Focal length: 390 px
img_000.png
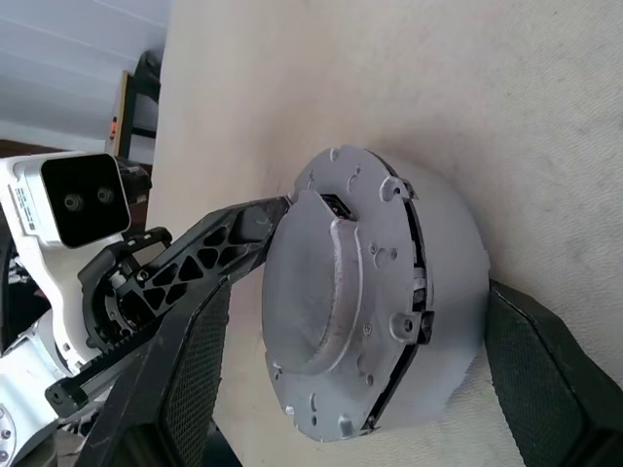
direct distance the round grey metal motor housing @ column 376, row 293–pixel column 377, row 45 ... 11.3 centimeters.
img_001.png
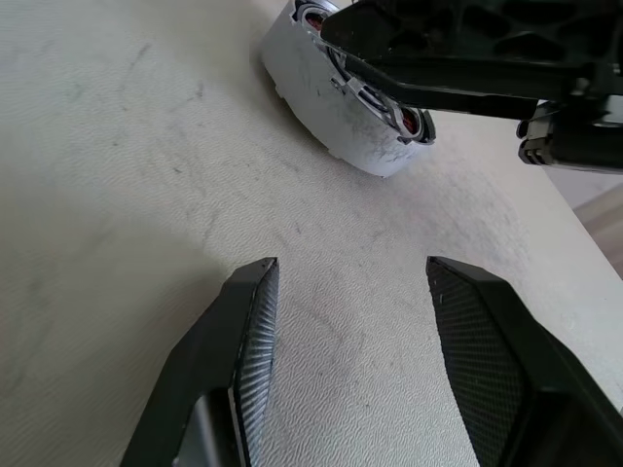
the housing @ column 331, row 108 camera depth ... 14.6 centimeters.
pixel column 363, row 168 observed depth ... 17.0 centimeters.
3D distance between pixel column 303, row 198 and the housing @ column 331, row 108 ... 3.6 centimeters.
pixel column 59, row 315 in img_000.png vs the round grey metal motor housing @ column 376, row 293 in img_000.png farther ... Pixel column 59, row 315 in img_000.png.
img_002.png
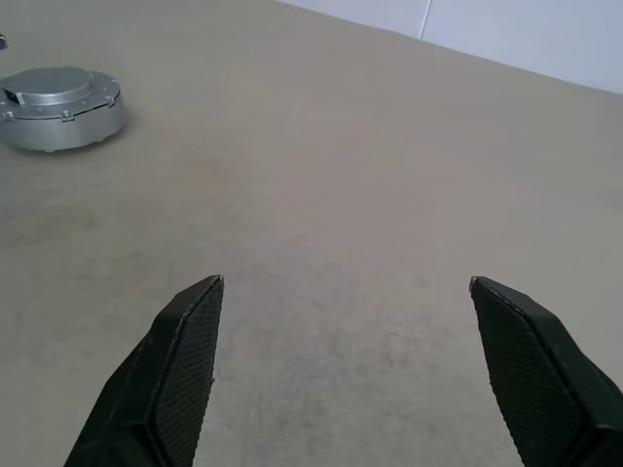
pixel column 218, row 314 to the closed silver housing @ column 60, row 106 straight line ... 25.6 centimeters.
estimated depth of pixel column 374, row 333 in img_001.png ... 13.4 centimeters.
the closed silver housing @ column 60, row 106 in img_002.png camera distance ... 27.3 centimeters.
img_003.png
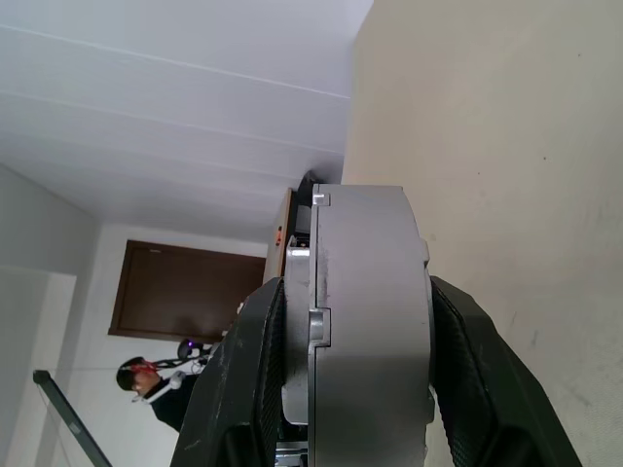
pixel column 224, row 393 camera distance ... 6.3 centimeters.
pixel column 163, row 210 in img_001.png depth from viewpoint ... 10.6 centimeters.
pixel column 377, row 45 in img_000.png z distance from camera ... 15.7 centimeters.
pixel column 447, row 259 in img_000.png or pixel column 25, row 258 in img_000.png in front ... Pixel column 447, row 259 in img_000.png.
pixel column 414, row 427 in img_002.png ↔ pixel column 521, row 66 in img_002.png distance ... 54.3 centimeters.
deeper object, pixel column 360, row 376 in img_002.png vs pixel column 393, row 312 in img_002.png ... Pixel column 393, row 312 in img_002.png.
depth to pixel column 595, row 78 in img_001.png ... 9.2 centimeters.
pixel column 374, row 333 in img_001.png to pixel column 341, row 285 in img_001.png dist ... 2.0 centimeters.
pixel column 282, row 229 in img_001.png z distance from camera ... 13.1 centimeters.
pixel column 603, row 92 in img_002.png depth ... 49.4 centimeters.
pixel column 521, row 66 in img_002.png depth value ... 52.7 centimeters.
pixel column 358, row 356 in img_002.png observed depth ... 18.7 centimeters.
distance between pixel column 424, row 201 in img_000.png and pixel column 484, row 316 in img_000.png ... 3.1 centimeters.
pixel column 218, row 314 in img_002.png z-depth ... 10.1 centimeters.
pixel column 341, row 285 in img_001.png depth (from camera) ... 13.6 centimeters.
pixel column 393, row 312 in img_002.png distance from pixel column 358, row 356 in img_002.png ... 3.4 centimeters.
